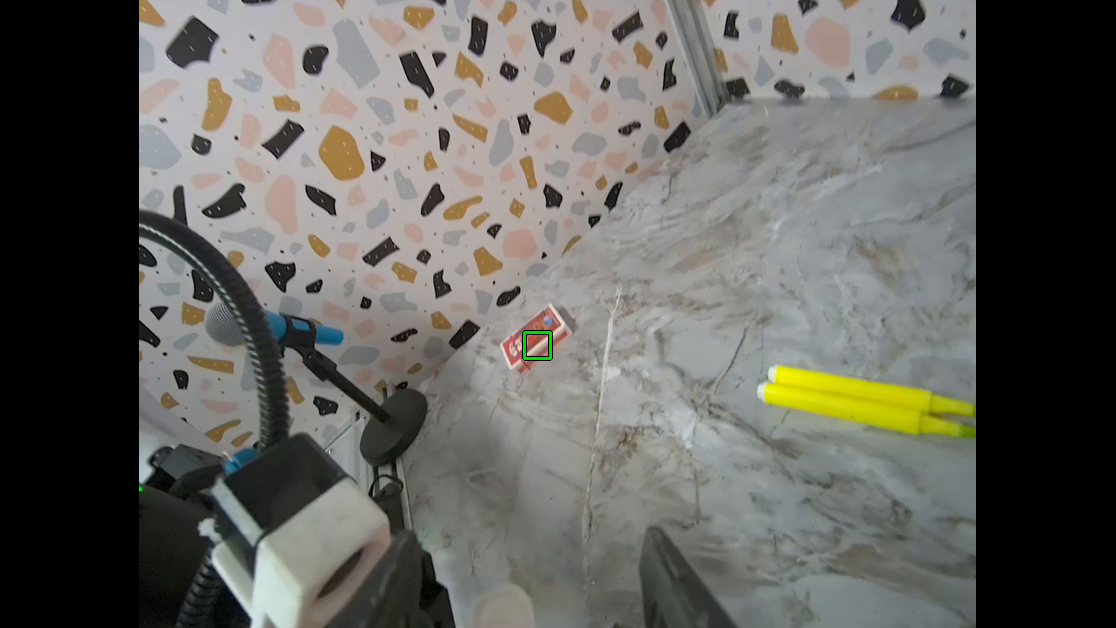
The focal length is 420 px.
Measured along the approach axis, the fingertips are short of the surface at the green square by 40 cm.
